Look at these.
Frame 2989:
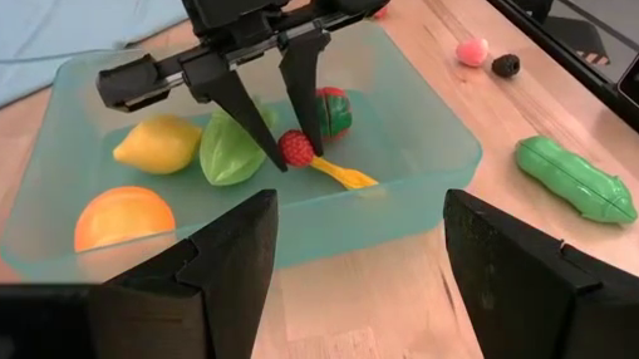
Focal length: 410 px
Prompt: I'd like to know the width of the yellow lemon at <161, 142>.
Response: About 4.7 cm

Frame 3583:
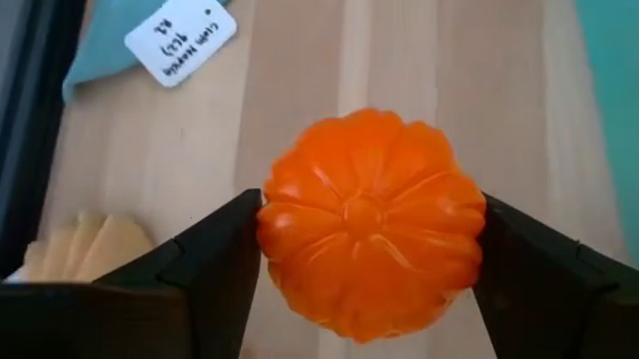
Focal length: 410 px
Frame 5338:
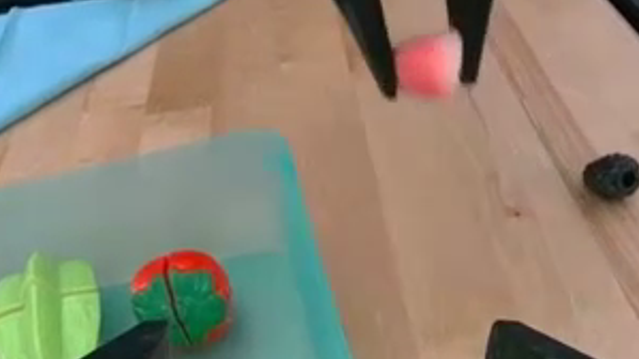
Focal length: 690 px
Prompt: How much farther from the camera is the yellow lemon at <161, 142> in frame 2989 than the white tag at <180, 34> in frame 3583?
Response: 7.7 cm

